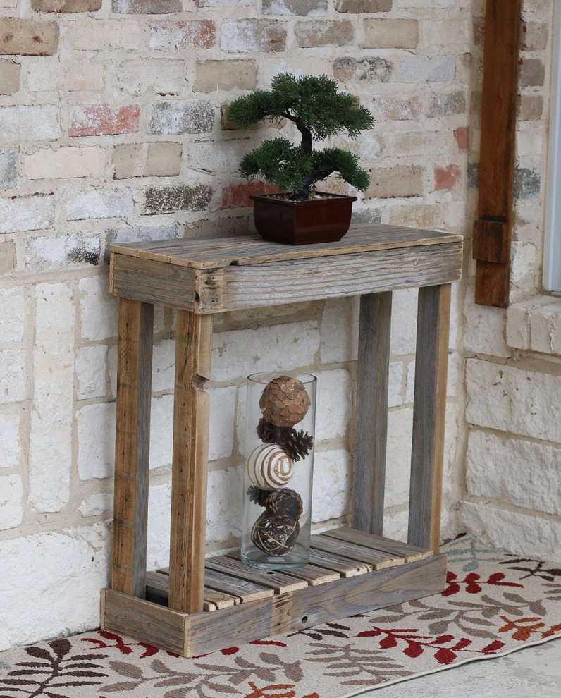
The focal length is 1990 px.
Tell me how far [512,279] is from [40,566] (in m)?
1.90

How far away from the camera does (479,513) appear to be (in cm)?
629

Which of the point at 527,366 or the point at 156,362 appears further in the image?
the point at 527,366

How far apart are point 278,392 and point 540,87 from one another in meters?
1.51

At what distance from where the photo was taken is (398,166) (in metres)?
5.77

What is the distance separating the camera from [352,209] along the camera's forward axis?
211 inches

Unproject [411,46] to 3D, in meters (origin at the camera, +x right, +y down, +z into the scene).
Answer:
(0.38, -0.87, 5.71)

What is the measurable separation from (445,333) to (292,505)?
70cm

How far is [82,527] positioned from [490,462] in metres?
1.73

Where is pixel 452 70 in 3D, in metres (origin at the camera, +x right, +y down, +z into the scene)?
(0.51, -0.83, 5.91)

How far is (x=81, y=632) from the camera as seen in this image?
498 centimetres

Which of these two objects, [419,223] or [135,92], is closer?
[135,92]

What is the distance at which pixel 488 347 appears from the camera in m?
6.16

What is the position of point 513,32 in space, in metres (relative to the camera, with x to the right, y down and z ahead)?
(0.68, -0.92, 5.78)

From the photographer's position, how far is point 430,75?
19.1 ft

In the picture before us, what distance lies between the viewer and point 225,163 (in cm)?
516

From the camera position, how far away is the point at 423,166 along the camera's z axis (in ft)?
19.3

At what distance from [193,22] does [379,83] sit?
2.80 feet

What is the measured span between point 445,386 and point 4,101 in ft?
5.37

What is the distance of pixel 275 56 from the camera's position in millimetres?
5242

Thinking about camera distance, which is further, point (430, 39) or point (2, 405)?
point (430, 39)
